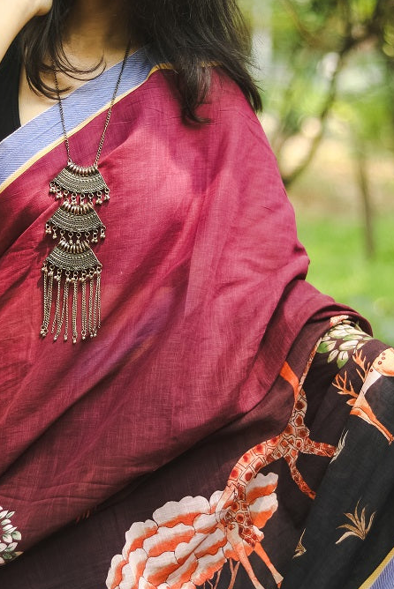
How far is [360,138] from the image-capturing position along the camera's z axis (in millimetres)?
7297

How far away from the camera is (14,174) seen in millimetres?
1712

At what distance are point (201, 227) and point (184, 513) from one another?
427 mm

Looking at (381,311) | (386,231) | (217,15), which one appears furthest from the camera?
(386,231)

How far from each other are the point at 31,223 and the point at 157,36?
42 centimetres

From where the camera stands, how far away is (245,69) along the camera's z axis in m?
1.96

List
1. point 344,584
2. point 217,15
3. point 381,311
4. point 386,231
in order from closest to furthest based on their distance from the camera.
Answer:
point 344,584, point 217,15, point 381,311, point 386,231

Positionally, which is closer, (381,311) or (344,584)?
(344,584)

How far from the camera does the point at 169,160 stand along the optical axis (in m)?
1.78

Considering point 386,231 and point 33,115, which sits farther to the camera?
point 386,231

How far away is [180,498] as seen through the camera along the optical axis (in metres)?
1.68

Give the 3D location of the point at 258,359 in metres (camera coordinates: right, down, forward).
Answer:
(0.09, 0.10, 1.74)

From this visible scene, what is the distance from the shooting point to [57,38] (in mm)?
1866

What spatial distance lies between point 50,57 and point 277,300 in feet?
1.77

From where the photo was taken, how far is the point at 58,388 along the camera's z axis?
5.39 feet

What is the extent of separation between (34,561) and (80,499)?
0.12 m

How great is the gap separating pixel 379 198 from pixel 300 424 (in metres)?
10.4

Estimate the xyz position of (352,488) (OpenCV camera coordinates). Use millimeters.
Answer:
(221, 277, 1651)

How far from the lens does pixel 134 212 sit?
5.61 feet

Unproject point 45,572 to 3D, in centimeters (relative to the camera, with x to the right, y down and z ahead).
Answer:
(-21, 39, 164)

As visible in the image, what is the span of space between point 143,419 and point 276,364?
0.76ft

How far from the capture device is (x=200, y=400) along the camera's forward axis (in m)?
1.64

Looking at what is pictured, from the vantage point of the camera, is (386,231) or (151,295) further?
(386,231)
